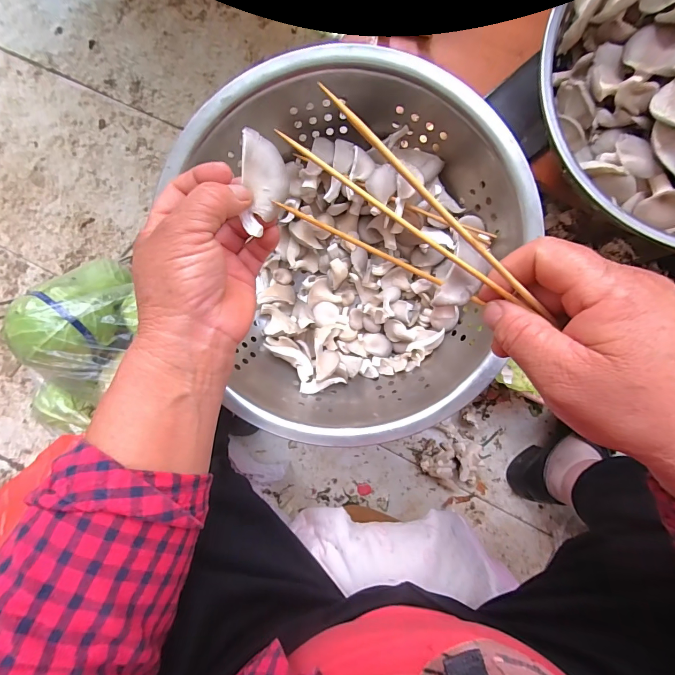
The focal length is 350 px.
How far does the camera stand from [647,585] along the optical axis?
0.275m

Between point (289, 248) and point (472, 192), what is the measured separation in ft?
0.693

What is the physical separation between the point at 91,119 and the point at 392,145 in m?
0.722

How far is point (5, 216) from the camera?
0.752m

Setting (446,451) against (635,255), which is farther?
(446,451)

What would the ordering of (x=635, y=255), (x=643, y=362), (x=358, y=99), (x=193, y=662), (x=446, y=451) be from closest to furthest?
(x=643, y=362) → (x=193, y=662) → (x=358, y=99) → (x=635, y=255) → (x=446, y=451)

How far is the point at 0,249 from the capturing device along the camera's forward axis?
75.1cm

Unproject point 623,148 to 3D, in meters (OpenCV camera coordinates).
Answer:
(0.258, -0.170, 0.316)

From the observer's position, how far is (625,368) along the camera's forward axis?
147mm

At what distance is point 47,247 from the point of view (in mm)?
742

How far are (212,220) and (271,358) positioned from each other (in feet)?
0.796

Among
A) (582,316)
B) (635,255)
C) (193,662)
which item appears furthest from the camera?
(635,255)

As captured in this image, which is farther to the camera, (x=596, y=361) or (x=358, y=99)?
(x=358, y=99)

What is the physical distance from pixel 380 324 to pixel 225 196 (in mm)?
257

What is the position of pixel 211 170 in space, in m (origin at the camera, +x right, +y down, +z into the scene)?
(-0.081, -0.106, 0.224)

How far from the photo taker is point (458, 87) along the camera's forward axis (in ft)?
1.019

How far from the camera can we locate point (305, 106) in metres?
0.351

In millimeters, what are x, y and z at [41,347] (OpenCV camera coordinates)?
(-437, 15, 516)

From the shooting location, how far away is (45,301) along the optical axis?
52.4cm

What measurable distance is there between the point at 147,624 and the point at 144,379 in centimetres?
13.6

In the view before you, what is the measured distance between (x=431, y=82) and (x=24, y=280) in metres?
0.874

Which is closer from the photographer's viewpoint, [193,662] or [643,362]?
[643,362]

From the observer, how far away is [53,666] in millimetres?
162
